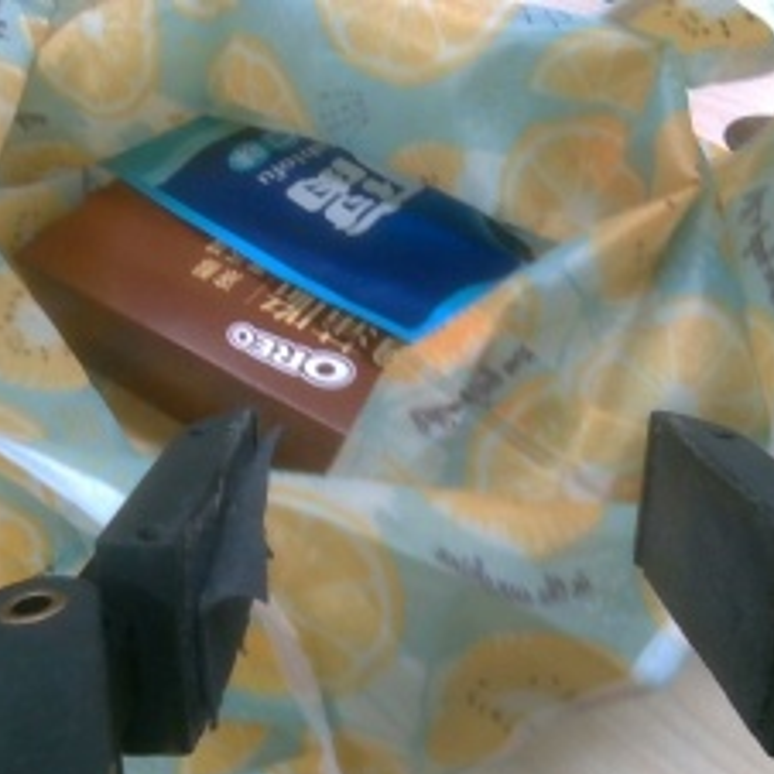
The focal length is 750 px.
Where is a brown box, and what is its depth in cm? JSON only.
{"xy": [190, 333], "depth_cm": 22.0}
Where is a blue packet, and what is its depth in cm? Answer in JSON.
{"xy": [344, 214], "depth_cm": 24.3}
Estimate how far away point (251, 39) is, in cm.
22.3
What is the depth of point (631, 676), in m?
0.149
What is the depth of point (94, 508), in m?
0.185
